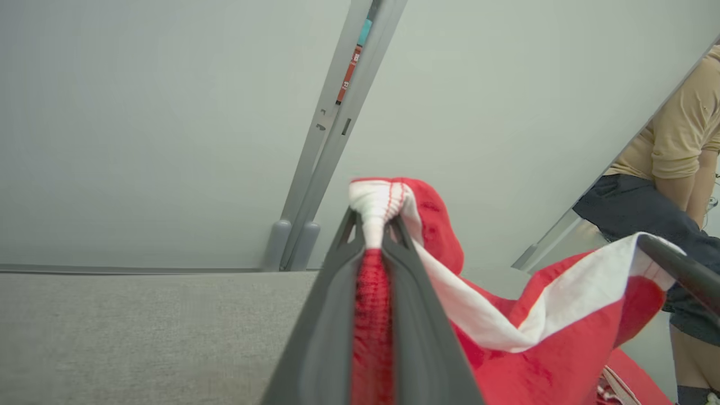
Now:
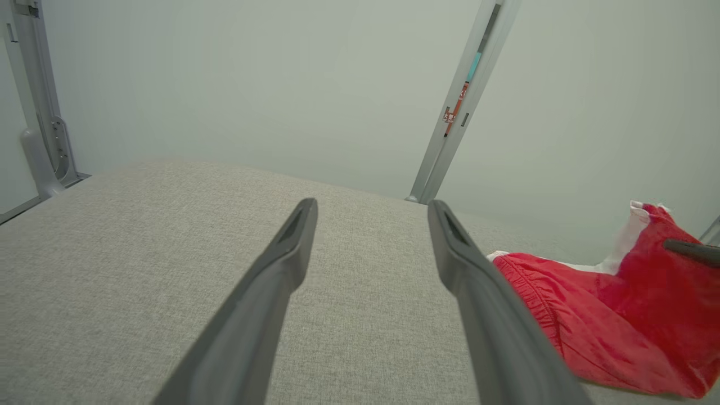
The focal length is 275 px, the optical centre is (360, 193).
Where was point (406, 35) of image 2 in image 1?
out of view
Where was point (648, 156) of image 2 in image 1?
[526, 160]
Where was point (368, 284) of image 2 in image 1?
out of view
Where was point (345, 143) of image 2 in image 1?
[169, 159]
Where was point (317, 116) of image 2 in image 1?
[107, 119]
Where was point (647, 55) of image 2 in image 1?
[543, 59]
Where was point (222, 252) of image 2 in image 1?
out of view
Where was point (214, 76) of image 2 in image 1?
out of view
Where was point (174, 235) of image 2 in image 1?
out of view
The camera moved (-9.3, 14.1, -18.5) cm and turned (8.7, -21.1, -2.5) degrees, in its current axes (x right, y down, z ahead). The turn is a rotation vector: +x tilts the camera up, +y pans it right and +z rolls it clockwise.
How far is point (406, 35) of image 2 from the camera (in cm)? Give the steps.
Same point in image 1: out of view, so can't triangulate
Depth ≈ 61.0 cm
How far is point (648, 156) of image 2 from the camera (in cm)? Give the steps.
Same point in image 1: (526, 160)
Lens distortion: too large to triangulate
Depth ≈ 74.2 cm
